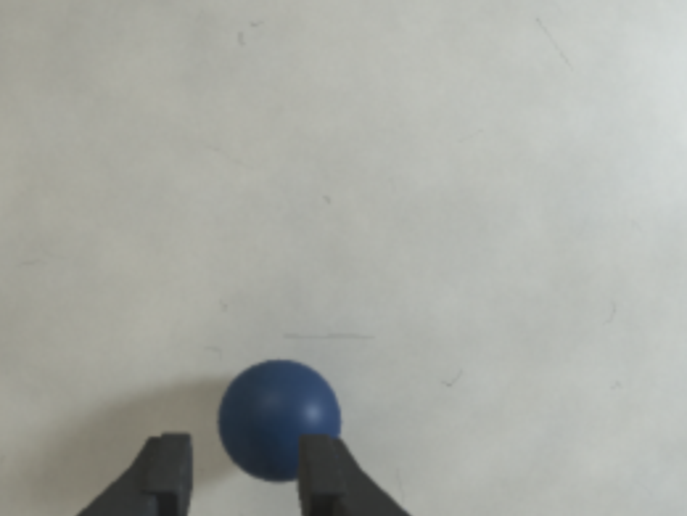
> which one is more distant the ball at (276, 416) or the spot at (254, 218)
The spot at (254, 218)
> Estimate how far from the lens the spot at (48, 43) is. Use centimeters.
21.4 centimeters
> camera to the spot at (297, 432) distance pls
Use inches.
7.7 inches
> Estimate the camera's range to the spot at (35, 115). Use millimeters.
216 millimeters
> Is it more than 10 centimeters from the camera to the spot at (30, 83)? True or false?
True
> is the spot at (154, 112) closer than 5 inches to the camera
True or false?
False
